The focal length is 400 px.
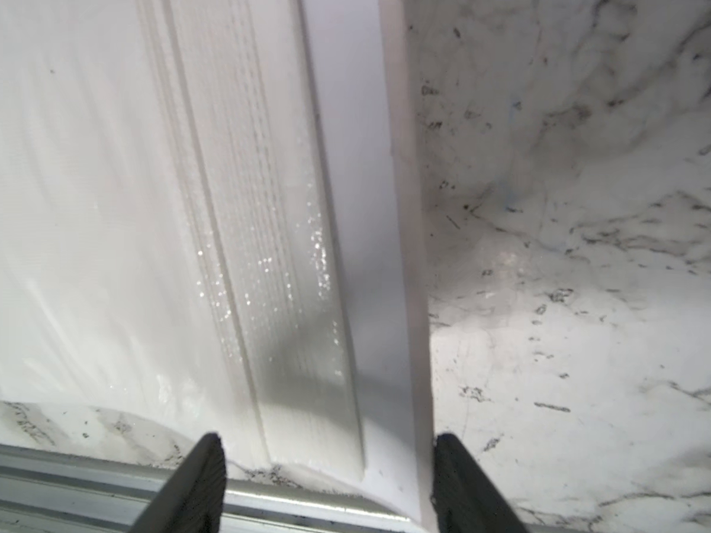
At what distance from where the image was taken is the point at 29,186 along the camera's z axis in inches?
4.10

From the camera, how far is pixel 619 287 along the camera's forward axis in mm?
133

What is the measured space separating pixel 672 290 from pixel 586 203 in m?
0.037

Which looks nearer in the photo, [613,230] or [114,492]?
[613,230]

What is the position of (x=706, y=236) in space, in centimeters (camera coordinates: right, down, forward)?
(10.2, -0.9, 12.4)

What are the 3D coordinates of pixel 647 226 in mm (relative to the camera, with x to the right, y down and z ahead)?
(87, -12, 125)

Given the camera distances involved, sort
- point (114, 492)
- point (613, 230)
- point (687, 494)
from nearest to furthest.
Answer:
point (613, 230) < point (687, 494) < point (114, 492)

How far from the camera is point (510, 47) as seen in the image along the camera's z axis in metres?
0.114

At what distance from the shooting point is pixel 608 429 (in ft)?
0.500

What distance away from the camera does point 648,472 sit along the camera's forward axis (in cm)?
15.6

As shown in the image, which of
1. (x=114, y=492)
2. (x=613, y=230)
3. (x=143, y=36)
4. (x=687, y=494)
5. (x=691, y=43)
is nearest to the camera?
(x=143, y=36)

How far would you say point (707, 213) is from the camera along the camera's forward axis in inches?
4.77

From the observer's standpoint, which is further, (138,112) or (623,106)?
(623,106)

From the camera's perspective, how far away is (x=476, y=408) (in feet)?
0.524

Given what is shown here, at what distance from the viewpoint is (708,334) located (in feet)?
0.439

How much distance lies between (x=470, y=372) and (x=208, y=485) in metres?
0.100

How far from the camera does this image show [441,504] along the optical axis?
94 mm

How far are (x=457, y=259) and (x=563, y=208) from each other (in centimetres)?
3.5

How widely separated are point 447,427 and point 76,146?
0.155 meters

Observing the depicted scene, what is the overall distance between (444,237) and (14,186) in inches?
5.20

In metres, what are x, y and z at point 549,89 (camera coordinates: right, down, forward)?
(0.056, -0.048, 0.116)

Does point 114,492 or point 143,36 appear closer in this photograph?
point 143,36

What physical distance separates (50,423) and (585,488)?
10.28 inches
